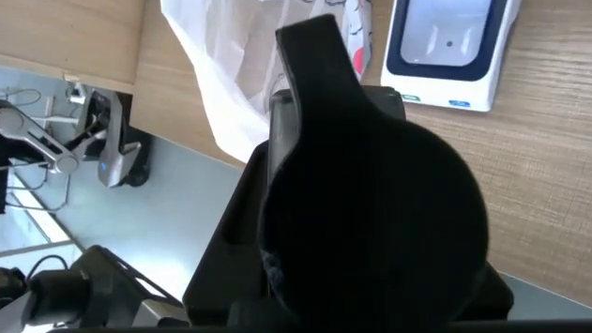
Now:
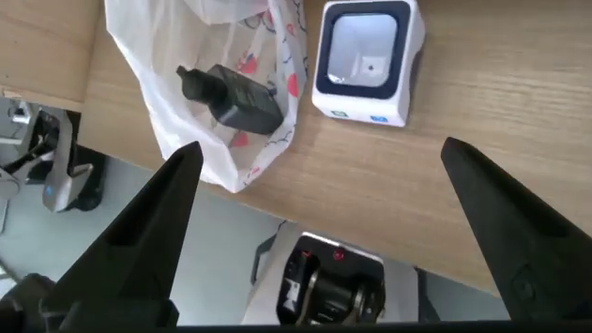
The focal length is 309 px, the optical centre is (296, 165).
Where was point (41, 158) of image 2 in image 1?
[96, 136]
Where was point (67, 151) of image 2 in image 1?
[117, 130]
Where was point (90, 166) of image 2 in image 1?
[138, 144]
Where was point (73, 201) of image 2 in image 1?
[124, 177]
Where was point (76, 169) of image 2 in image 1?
[126, 147]
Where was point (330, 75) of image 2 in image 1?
[403, 54]
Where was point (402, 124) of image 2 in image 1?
[487, 109]
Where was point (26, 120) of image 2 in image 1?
[81, 100]
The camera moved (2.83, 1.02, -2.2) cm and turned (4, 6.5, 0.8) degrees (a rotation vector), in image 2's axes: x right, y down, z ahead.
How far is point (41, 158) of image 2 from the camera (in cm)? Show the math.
Match in image 1: (96, 136)
Lens distortion: small
Without the rotation = (96, 136) rotated by (-4, -6.5, -0.8) degrees = (43, 159)
Shift in x = 43 - 41 = 2 px, too small to triangulate
Depth ≈ 163.7 cm
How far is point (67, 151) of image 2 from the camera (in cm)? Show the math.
Match in image 1: (117, 130)
Lens distortion: small
Without the rotation = (117, 130) rotated by (-4, -6.5, -0.8) degrees = (67, 153)
Shift in y = 153 - 151 = 2 px, too small to triangulate
Depth ≈ 158.4 cm
